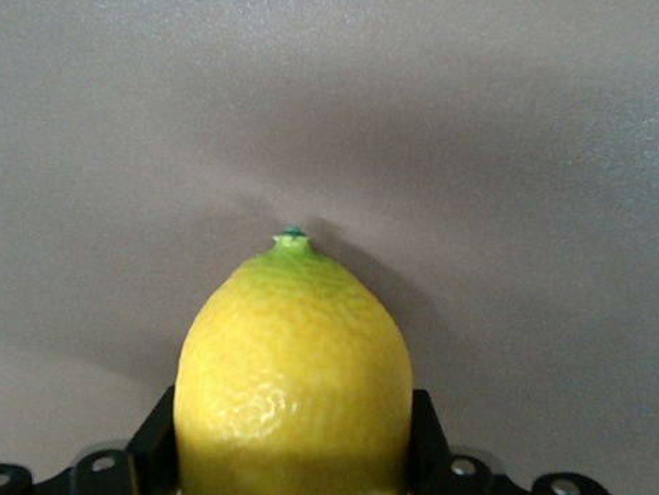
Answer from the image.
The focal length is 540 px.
camera to the spot at pixel (93, 288) distance pls
In centimetres, please.
=> 17.1
camera to the spot at pixel (357, 48) distance pls
In centimetres, please.
=> 14.1
camera to the spot at pixel (650, 440) distance pls
In centimetres, please.
=> 17.4
camera to the spot at pixel (343, 35) distance pls
In centimetres, please.
=> 14.0
camera to the spot at pixel (377, 342) distance pls
In centimetres, please.
=> 13.1
camera to the spot at pixel (452, 488) distance pls
In centimetres, please.
=> 10.8
dist the spot at pixel (650, 440) to the spot at pixel (452, 488) (centimetres)?
=> 10.4
From where this photo was taken, how far away is the spot at pixel (305, 269) (centimetres)?
=> 13.9
